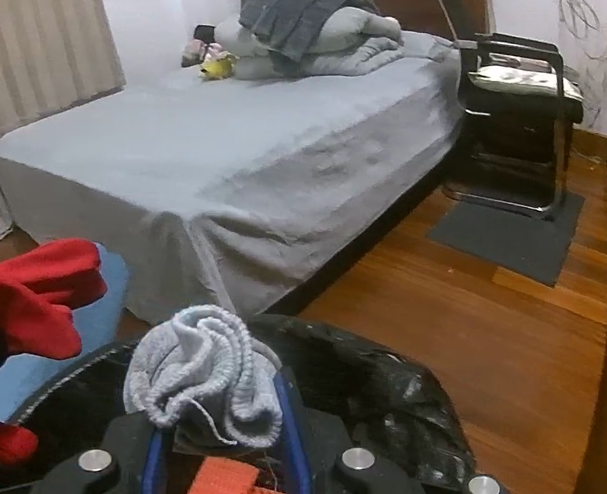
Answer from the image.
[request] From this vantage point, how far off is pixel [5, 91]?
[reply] 1971 mm
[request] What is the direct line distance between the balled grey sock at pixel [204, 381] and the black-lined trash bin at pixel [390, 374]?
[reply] 208 mm
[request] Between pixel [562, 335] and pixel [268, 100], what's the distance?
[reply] 1143 mm
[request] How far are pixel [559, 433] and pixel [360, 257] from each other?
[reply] 808 mm
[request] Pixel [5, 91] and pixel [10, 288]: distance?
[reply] 2672 mm
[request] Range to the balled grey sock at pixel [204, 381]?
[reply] 95 mm
